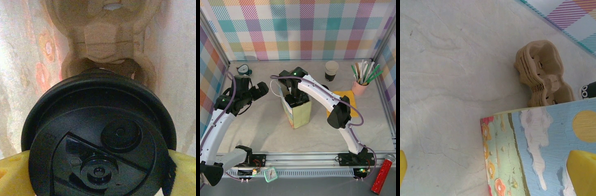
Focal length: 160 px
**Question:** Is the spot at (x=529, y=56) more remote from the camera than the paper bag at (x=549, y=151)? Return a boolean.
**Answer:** true

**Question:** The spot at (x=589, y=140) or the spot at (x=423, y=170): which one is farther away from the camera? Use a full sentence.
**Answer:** Looking at the spot at (x=589, y=140) and the spot at (x=423, y=170), the one further back is the spot at (x=423, y=170).

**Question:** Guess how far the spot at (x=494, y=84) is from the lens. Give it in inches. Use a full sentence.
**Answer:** Seen from the camera, the spot at (x=494, y=84) lies at a depth of 15.7 inches.

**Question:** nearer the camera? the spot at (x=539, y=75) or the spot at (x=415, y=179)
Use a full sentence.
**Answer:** Of the spot at (x=539, y=75) and the spot at (x=415, y=179), the lower depth value goes to the spot at (x=415, y=179).

